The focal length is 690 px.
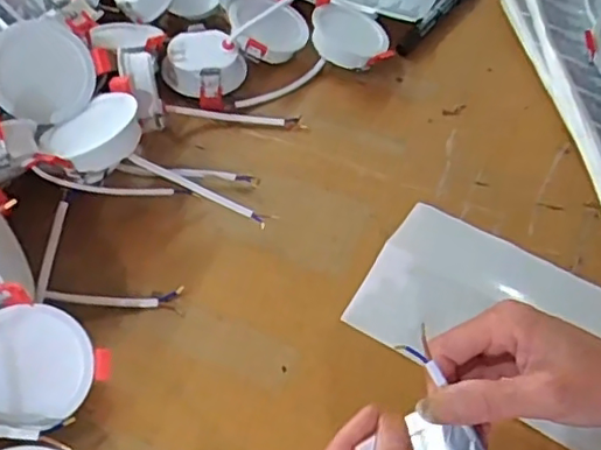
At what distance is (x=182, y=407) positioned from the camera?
43.1 centimetres

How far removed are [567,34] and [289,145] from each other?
0.28 meters

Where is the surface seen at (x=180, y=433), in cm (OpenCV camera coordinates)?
(-7.2, 12.6, 42.2)

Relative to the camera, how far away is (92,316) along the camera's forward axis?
467mm

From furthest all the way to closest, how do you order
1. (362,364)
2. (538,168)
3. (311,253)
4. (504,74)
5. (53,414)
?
(504,74), (538,168), (311,253), (362,364), (53,414)

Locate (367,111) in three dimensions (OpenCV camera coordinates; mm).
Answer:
(58, -100, 596)

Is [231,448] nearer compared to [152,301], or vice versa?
[231,448]

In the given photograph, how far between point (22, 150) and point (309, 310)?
21.7 cm

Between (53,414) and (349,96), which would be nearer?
(53,414)

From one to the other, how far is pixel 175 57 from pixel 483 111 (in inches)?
10.78

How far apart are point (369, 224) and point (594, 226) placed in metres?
0.18

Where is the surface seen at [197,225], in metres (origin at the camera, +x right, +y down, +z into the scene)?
(-0.076, 0.000, 0.513)

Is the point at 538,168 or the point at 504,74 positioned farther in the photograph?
the point at 504,74

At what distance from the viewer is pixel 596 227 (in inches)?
20.72

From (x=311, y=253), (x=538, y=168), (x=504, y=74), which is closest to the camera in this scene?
(x=311, y=253)

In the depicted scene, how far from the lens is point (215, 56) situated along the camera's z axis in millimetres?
592

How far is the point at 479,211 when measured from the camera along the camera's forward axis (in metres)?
0.53

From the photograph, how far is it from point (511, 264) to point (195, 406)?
0.798ft

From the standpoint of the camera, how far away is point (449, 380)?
0.35 meters

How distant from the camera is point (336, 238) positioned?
1.661 ft

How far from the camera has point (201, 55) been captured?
0.59 metres

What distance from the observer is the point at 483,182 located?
1.794 ft

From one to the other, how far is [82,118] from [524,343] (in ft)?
1.13
